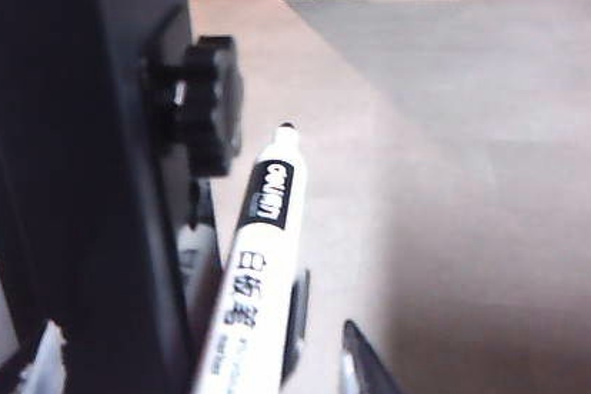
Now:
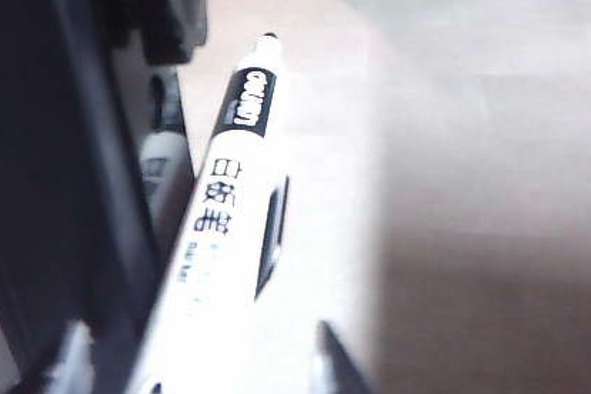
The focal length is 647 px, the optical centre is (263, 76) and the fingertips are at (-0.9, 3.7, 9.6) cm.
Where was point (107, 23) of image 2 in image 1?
[159, 138]
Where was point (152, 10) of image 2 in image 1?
[199, 134]
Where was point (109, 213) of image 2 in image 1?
[153, 306]
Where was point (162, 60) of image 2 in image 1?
[204, 173]
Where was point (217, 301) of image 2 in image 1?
[247, 393]
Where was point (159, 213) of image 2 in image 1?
[192, 304]
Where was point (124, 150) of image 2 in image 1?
[167, 248]
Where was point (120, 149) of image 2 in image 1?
[164, 247]
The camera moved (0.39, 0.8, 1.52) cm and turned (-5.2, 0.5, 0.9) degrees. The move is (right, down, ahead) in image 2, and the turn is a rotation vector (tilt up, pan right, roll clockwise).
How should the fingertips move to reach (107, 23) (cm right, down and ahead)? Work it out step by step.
Match in image 1: (159, 138)
Lens distortion: small
With the camera's turn undone = (159, 138) rotated by (5.2, -0.5, -0.9) degrees = (154, 81)
Disparity in y = 81 - 23 = 58 px
Pixels from centre = 81 - 76 = 5 px
Depth = (focal length × move down - pixels from centre × move ahead) / disparity = (647 × 0.8 - 5 × 1.52) / 58 = (517.6 - 7.6) / 58 = 510 / 58 = 8.8 cm
Right of the camera = (x - centre x) × depth / focal length = (107 - 263) × 8.8 / 647 = -2.1 cm
Down from the camera = (y - centre y) × depth / focal length = (23 - 76) × 8.8 / 647 = -0.7 cm
From the fingertips = (right, down, depth) - fingertips = (-2.1, -0.7, 8.8) - (-0.9, 3.7, 9.6) = (-1.2, -4.4, -0.8) cm
Would closing now pinch that exact spot? no
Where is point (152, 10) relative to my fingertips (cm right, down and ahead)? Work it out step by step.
Match in image 1: (199, 134)
Lens distortion: small
With the camera's turn undone = (199, 134) rotated by (5.2, -0.5, -0.9) degrees = (194, 76)
Disparity in y = 76 - 10 = 66 px
Pixels from centre = 76 - 76 = 0 px
Depth = (focal length × move down - pixels from centre × move ahead) / disparity = (647 × 0.8 - 0 × 1.52) / 66 = (517.6 - 0) / 66 = 517.6 / 66 = 7.8 cm
Right of the camera = (x - centre x) × depth / focal length = (152 - 263) × 7.8 / 647 = -1.3 cm
Down from the camera = (y - centre y) × depth / focal length = (10 - 76) × 7.8 / 647 = -0.8 cm
From the fingertips = (right, down, depth) - fingertips = (-1.3, -0.8, 7.8) - (-0.9, 3.7, 9.6) = (-0.4, -4.5, -1.8) cm
Would closing now pinch that exact spot? no
